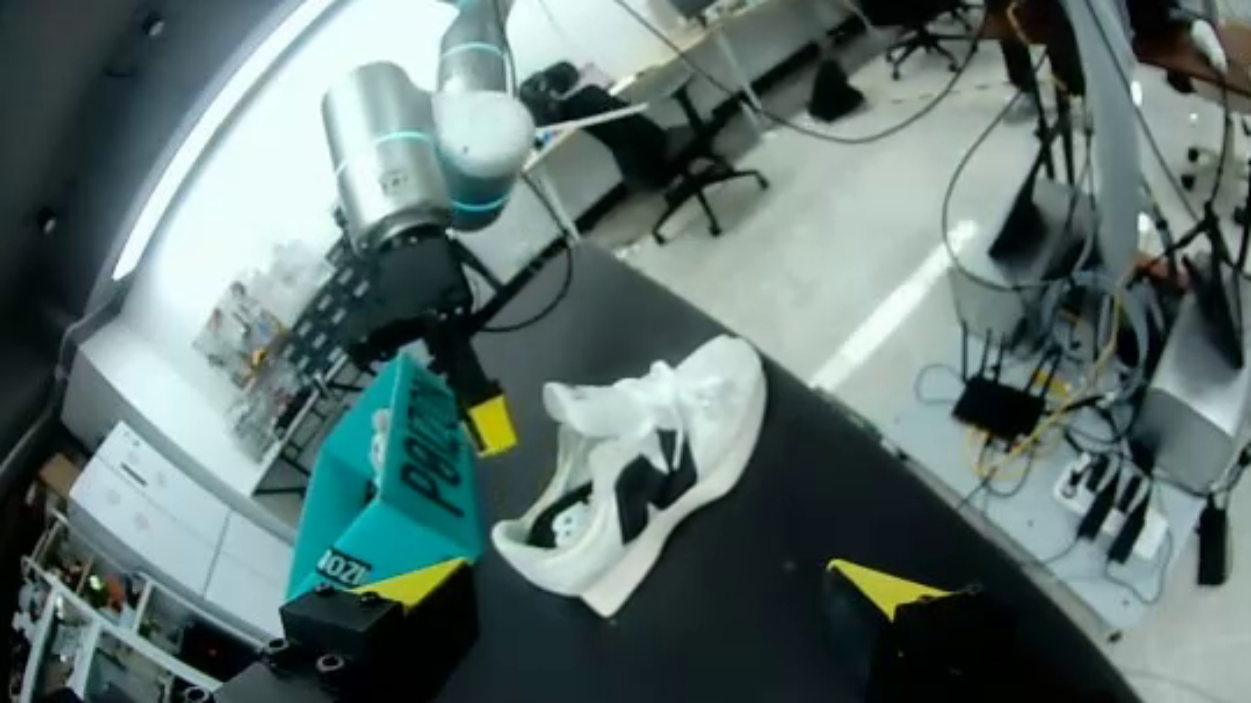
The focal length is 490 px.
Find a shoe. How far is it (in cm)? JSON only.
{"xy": [653, 448], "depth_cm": 37.6}
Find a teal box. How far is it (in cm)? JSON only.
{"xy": [367, 530], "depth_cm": 47.6}
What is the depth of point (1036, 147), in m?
1.367
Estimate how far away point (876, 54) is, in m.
2.737
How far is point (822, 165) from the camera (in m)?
2.178
